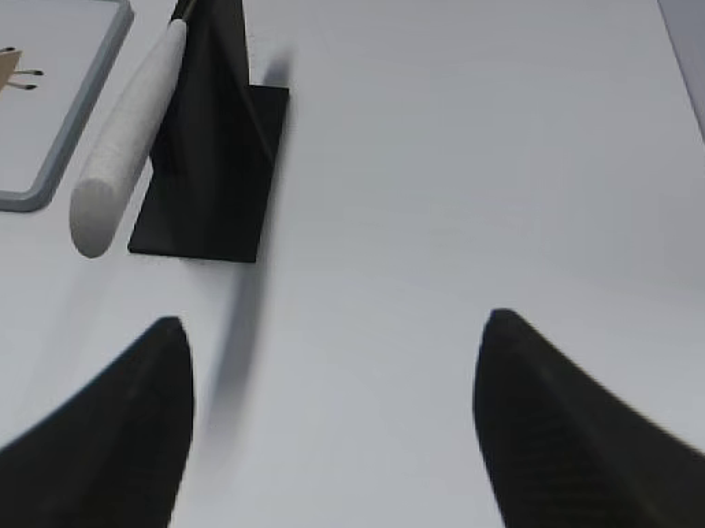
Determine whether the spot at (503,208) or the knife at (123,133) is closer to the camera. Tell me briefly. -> The knife at (123,133) sits closer.
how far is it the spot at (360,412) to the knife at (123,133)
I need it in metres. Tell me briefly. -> ~0.190 meters
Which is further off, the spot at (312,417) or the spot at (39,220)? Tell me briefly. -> The spot at (39,220) sits farther back.
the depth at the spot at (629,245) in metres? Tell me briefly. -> I'd estimate 0.437 meters.
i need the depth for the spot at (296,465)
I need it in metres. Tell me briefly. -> It's 0.348 meters away.
